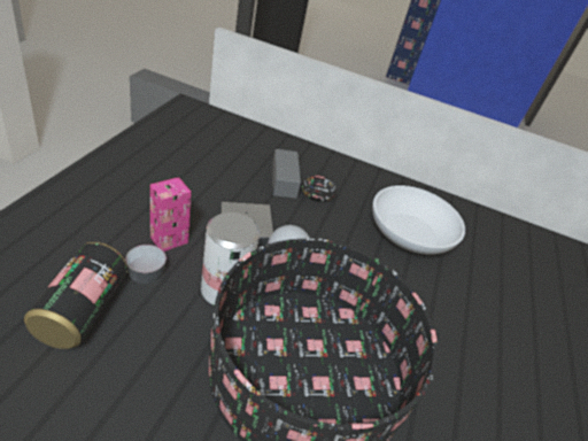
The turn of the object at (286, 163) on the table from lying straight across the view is 87°.
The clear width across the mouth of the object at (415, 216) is 6.1 in.
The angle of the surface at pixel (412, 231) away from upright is 90°.
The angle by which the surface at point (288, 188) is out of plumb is 0°.
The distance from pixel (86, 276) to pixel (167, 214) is 5.5 in.
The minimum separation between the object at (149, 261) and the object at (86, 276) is 0.2 in.
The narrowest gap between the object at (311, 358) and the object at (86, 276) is 5.4 in.
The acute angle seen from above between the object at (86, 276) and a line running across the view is 79°.
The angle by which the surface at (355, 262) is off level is 90°.
